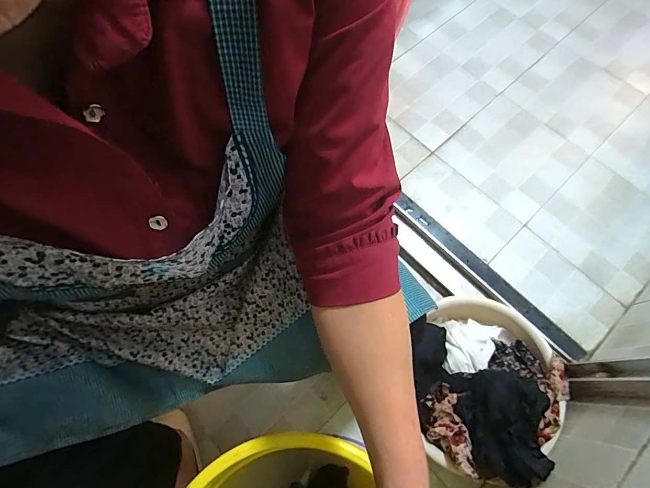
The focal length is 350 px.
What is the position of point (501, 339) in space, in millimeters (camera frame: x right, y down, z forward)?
(365, 198, 732)

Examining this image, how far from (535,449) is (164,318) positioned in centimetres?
62.8

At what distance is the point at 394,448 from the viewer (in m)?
0.27

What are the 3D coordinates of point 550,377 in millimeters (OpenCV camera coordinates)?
(425, 252, 668)

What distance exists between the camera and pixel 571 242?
2.897 ft

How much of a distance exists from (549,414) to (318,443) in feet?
1.42

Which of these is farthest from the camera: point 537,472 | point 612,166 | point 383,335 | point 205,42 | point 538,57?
point 538,57

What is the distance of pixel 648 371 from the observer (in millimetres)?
580

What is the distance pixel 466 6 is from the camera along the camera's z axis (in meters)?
1.33

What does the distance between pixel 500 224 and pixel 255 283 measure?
2.371 feet

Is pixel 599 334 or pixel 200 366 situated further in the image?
pixel 599 334

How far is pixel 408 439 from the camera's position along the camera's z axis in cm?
27.7

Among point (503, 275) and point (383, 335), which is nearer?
point (383, 335)

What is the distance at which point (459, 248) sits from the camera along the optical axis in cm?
88.0

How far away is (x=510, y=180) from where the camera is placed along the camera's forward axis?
3.334 feet

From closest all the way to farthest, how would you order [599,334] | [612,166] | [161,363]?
[161,363] < [599,334] < [612,166]

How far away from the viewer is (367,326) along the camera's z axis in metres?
0.28

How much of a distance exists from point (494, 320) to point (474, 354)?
0.424 feet

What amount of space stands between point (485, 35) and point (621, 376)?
1.14 metres

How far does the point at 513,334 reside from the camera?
739mm

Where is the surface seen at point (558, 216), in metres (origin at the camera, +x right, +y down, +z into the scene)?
(0.609, -0.072, 0.921)

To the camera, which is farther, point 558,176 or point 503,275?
point 558,176

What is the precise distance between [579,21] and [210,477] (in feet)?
5.49
